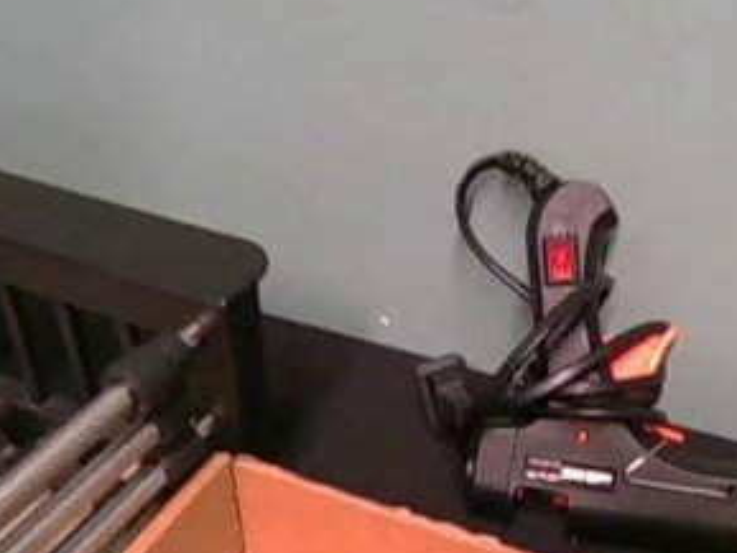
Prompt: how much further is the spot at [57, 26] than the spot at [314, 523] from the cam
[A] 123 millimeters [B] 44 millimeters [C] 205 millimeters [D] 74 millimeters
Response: A

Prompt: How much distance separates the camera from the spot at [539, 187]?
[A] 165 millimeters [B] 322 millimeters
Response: B

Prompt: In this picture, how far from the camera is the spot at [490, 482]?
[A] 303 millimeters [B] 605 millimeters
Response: A

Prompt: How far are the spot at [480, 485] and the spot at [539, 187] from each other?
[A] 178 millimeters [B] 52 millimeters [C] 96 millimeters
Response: C

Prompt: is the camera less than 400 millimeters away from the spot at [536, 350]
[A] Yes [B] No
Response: A

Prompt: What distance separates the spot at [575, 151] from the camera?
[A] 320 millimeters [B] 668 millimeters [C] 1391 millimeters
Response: A

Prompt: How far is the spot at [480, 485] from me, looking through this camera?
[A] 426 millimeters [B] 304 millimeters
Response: B

